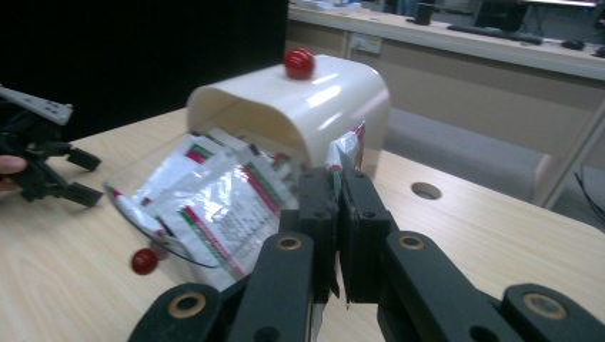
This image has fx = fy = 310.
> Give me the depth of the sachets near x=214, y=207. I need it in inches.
7.4
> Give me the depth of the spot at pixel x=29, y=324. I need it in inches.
10.9
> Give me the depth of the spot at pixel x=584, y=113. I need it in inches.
49.3
